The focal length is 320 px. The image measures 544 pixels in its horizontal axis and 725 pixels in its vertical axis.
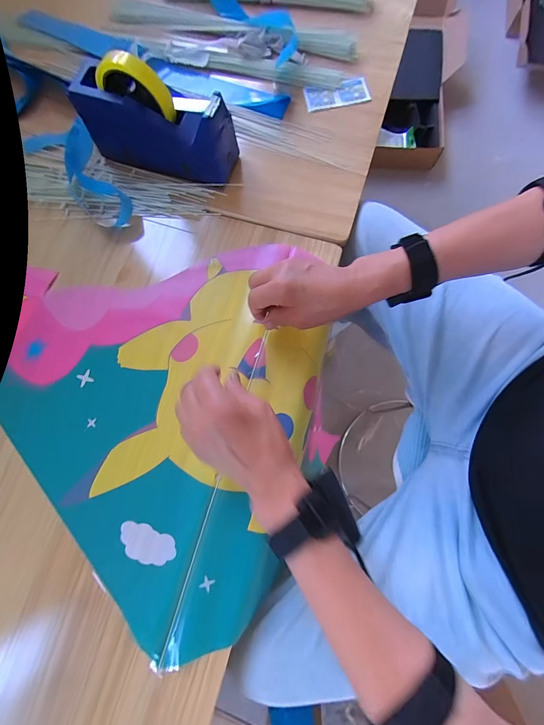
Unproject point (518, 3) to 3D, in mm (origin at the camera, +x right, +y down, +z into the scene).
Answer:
(820, -1195, 1052)

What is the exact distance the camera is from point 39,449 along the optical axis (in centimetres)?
39.0

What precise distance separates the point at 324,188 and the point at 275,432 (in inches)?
14.70

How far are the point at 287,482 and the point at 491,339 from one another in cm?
31.2

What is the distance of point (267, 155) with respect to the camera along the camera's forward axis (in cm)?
47.8

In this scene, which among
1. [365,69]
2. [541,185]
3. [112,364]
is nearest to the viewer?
[541,185]

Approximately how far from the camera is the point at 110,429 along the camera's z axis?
1.316ft

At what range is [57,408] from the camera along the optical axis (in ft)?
1.329

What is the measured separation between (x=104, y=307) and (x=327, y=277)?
30.4 centimetres

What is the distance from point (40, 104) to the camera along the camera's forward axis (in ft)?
1.723

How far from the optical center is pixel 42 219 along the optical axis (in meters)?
0.475

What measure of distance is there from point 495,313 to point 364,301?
0.647 feet

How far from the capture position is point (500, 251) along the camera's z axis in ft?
0.944

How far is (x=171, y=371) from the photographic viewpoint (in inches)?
16.30

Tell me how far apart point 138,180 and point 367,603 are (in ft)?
1.870

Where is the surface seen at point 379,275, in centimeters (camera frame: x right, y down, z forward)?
(10.5, -8.5, 31.0)

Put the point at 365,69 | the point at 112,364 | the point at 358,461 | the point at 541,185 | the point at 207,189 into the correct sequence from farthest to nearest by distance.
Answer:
the point at 358,461 > the point at 365,69 > the point at 207,189 > the point at 112,364 > the point at 541,185

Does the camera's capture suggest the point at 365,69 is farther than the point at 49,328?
Yes

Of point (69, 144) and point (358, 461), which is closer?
point (69, 144)

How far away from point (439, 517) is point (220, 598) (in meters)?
0.266

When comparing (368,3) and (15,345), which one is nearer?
(15,345)

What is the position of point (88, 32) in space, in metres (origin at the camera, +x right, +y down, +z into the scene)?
(-0.307, -0.552, 0.528)

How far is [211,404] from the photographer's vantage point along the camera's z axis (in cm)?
28.4
